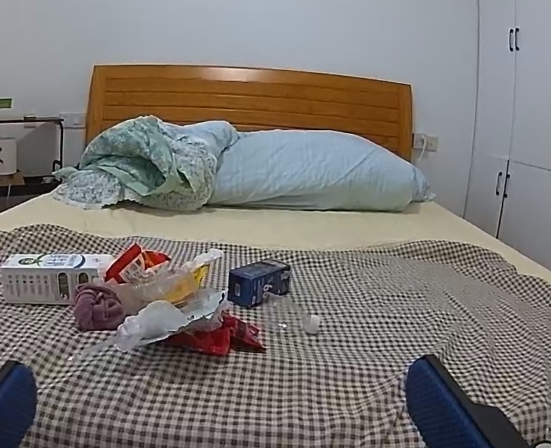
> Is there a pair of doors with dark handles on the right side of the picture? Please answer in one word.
Yes
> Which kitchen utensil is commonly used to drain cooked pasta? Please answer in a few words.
A colander
> Which has the lower depth value, point (458, 28) or the checked bedspread at (298, 393)? Return JSON.
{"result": "checked bedspread at (298, 393)"}
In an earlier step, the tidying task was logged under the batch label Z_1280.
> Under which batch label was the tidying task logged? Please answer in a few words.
Batch label Z_1280
> How far off is the checked bedspread at (298, 393) from point (52, 212), in metres? Return JSON.
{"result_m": 1.15}
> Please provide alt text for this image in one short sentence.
Assorted packaging and small items lie on a checked bed cover in a bedroom.
> Estimate the camera's range to point (397, 110). [metres] Return JSON.
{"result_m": 2.39}
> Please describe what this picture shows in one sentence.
The picture shows a bed with a wooden headboard and a checked cover, on which boxes, crumpled wrappers, a purple cloth and a clear bottle with a white cap are lying, with folded pale bedding behind them.
